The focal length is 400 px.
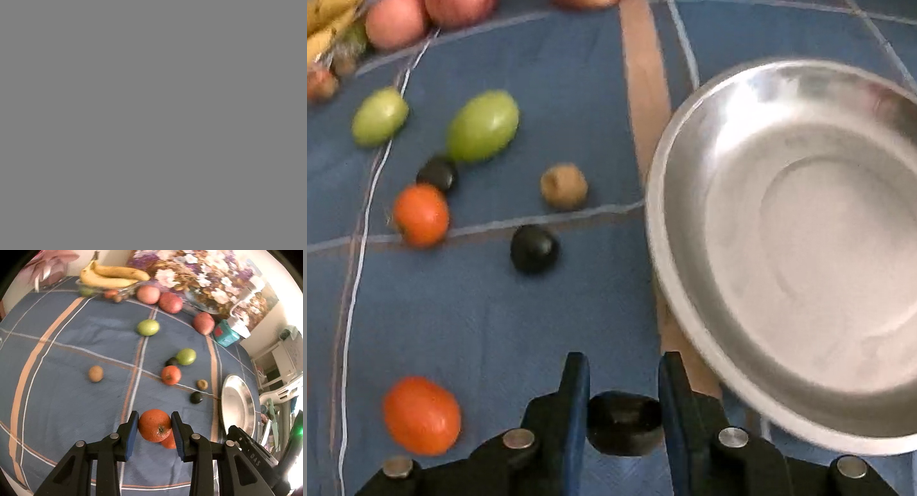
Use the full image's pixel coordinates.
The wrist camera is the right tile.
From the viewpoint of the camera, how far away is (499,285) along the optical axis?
0.21m

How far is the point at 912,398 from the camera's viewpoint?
14.6 centimetres

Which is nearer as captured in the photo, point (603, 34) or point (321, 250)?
point (321, 250)

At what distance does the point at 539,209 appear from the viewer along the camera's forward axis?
22.6cm

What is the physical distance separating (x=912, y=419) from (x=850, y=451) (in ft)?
0.14

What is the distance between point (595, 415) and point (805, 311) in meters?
0.13

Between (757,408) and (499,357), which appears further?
(499,357)

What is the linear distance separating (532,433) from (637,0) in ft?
1.18

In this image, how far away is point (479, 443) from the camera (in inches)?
6.78

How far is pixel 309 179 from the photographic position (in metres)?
0.28

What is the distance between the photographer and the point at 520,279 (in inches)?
8.22

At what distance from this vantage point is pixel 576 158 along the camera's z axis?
0.780 ft

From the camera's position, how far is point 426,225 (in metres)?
0.21

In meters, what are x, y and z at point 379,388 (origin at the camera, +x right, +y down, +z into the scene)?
(-0.135, 0.080, 0.190)

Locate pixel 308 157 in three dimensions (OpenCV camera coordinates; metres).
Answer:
(-0.290, -0.089, 0.290)

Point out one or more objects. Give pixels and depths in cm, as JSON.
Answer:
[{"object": "empty steel plate", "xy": [833, 246], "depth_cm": 19.5}, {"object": "small dark fruit", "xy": [625, 423], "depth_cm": 10.9}]

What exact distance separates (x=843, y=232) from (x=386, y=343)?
27.2cm
